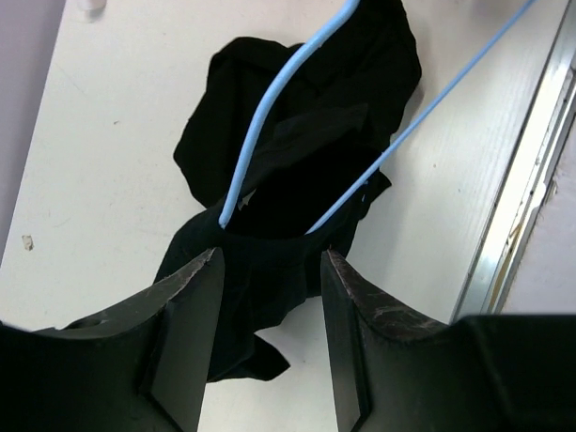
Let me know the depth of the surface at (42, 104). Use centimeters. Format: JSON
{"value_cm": 61.4}
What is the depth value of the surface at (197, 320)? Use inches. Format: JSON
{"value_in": 4.4}
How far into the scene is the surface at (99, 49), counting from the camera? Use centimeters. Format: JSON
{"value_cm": 57.7}
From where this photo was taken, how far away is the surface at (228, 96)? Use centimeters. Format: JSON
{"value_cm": 45.0}
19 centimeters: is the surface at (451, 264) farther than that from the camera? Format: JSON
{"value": true}
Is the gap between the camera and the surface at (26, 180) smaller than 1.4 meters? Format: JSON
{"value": true}
